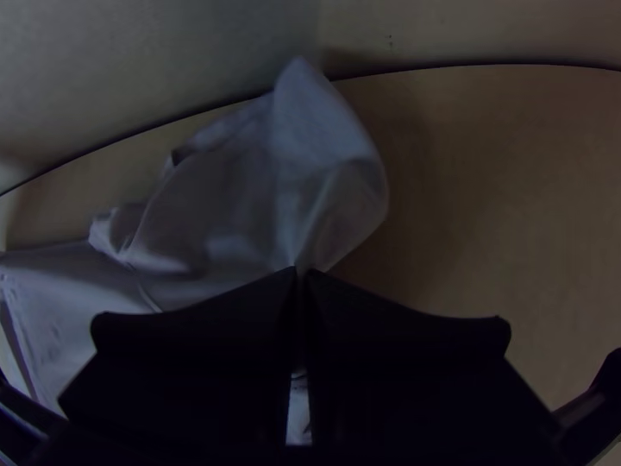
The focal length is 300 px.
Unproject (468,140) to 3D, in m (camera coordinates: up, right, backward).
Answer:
(0.053, 0.096, -0.154)

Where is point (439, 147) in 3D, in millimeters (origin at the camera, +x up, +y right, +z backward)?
(49, 77, -158)

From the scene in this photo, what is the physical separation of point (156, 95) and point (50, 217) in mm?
209

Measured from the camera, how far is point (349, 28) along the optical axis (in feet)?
0.477

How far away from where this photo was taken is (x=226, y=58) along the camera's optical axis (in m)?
0.166

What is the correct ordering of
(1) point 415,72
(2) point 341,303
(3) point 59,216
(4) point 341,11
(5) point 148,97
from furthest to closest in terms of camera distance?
(3) point 59,216, (5) point 148,97, (1) point 415,72, (4) point 341,11, (2) point 341,303

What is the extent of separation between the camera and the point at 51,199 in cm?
24.8

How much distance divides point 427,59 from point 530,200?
118 mm

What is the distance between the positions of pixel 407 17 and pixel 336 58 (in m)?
0.056

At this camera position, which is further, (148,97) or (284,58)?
(148,97)

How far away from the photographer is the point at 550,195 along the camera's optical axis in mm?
137

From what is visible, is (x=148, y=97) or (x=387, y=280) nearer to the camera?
(x=387, y=280)

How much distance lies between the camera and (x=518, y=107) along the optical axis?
0.146m

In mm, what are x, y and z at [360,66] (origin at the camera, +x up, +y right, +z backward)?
(113, 36, -179)

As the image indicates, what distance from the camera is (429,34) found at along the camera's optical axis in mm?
145

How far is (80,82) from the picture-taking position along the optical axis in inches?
6.14

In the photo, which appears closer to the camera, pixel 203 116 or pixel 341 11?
pixel 341 11

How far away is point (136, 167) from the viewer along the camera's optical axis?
212 mm

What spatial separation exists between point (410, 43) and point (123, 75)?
0.205 m

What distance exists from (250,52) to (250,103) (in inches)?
1.41

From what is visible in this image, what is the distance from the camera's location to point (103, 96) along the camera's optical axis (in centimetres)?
17.9

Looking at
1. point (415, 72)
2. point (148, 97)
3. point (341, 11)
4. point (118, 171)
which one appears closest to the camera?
point (341, 11)

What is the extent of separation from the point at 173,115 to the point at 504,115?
254 millimetres
